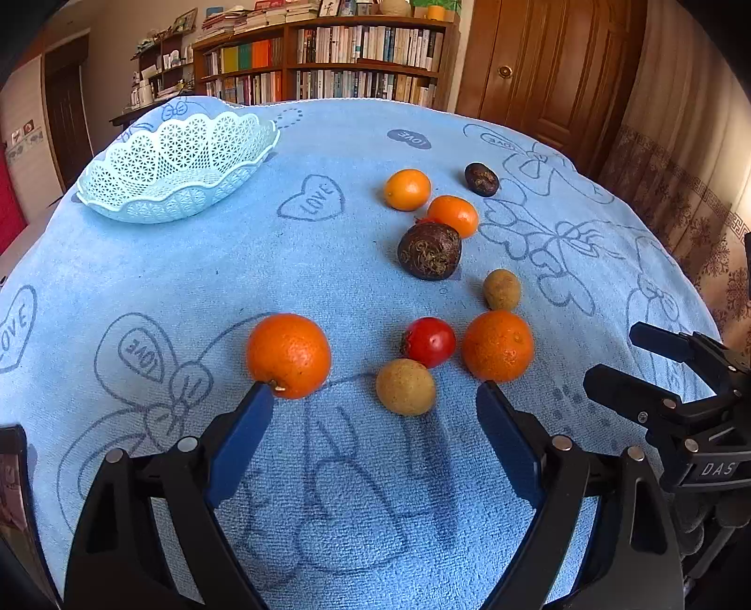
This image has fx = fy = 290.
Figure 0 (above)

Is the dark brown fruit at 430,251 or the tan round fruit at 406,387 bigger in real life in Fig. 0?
The dark brown fruit
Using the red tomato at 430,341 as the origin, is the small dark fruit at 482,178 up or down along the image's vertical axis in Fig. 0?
Up
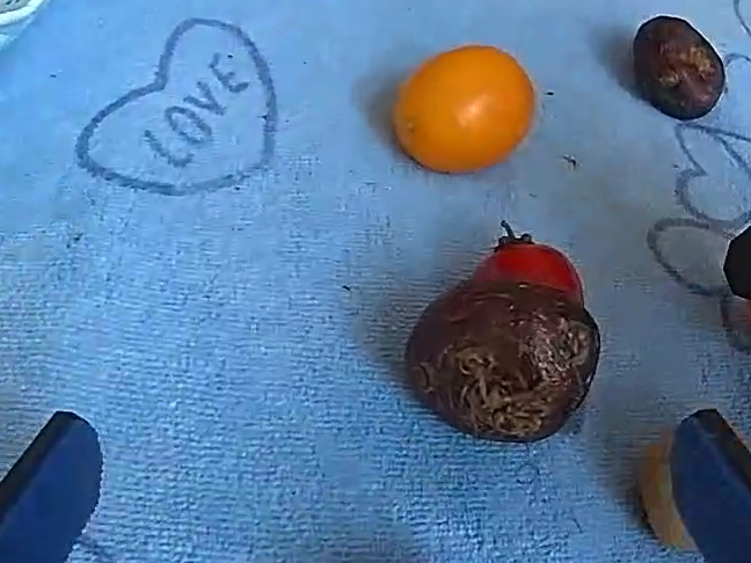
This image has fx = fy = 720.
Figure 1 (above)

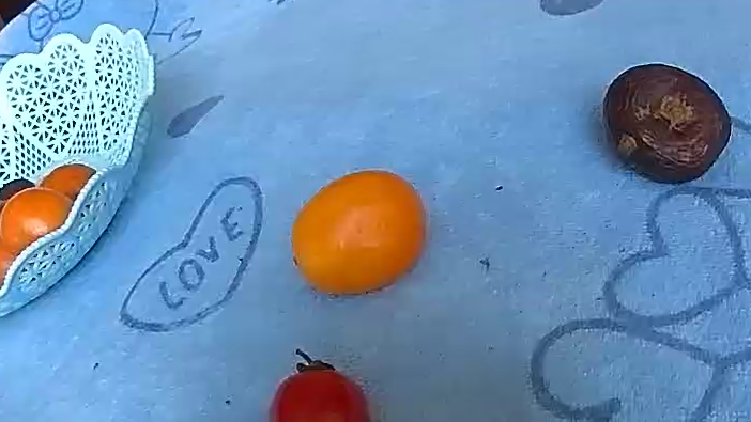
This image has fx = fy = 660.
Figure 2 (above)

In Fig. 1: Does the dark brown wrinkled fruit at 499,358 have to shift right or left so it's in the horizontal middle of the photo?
Left
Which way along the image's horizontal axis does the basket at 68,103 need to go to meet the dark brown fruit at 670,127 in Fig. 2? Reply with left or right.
Right
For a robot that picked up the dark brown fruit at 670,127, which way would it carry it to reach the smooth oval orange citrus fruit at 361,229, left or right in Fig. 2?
Left
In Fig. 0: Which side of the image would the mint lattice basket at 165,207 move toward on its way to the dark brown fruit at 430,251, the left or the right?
Right
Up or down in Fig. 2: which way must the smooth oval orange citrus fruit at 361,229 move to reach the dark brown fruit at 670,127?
Up
